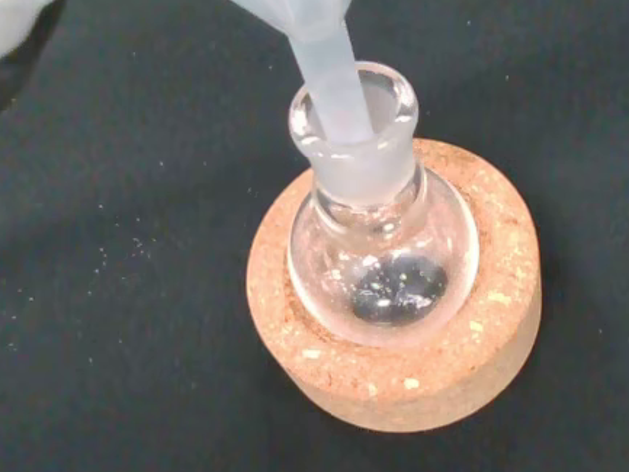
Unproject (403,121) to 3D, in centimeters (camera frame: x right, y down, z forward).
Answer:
(1.8, -2.4, 18.3)

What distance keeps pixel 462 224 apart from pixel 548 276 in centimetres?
4.0

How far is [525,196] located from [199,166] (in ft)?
0.361

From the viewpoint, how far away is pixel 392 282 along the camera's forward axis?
0.222 meters

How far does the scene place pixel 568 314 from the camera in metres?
0.247

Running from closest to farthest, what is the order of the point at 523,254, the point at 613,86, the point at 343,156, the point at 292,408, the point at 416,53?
1. the point at 343,156
2. the point at 523,254
3. the point at 292,408
4. the point at 613,86
5. the point at 416,53

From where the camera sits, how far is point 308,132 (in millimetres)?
184

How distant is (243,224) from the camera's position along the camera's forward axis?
289 mm

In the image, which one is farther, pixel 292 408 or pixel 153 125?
pixel 153 125

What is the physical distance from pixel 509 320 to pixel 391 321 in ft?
0.097

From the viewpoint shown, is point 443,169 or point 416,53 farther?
point 416,53

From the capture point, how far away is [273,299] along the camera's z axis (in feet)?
0.786

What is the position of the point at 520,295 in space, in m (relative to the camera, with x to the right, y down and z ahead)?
(0.052, 0.015, 0.223)

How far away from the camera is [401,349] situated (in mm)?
223

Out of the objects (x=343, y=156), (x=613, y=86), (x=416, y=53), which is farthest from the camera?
(x=416, y=53)

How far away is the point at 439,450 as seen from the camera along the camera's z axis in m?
0.237

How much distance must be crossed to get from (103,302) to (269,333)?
0.249 feet

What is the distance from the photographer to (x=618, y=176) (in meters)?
0.264

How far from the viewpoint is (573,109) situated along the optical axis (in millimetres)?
279

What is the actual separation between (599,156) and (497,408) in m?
0.085

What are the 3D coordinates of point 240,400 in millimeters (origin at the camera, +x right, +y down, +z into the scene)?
(-22, 48, 259)

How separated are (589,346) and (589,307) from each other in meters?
0.012

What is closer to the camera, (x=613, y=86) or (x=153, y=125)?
(x=613, y=86)
